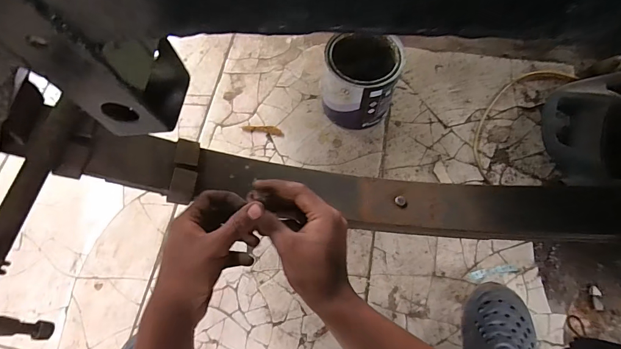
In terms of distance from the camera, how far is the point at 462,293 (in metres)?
0.642

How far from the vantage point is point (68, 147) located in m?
0.350

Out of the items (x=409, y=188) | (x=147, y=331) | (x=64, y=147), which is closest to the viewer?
(x=147, y=331)

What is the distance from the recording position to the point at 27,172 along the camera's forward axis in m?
0.325

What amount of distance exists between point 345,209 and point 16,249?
2.126ft

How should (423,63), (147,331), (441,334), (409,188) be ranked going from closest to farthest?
(147,331) → (409,188) → (441,334) → (423,63)

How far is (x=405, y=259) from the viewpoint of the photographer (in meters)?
0.677

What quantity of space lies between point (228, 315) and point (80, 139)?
416 millimetres

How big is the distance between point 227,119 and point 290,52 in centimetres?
22.5

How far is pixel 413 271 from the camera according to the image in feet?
2.189

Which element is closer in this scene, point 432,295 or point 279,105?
point 432,295

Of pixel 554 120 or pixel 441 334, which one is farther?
pixel 554 120

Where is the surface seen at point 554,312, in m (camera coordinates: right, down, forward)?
(0.432, 0.246, 0.644)

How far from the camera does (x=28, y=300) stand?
0.642m

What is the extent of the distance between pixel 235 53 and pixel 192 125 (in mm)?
210

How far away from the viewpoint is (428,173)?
73.4 centimetres

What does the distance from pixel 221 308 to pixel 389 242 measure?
33.7cm

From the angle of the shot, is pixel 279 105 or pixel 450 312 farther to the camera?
pixel 279 105

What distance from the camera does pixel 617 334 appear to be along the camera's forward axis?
2.034ft

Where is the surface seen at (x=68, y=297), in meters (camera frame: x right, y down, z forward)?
(-0.447, 0.227, 0.645)

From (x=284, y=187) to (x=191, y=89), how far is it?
21.69 inches

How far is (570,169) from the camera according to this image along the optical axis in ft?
2.330

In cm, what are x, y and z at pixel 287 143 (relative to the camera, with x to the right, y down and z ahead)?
(-5.1, -6.7, 76.9)
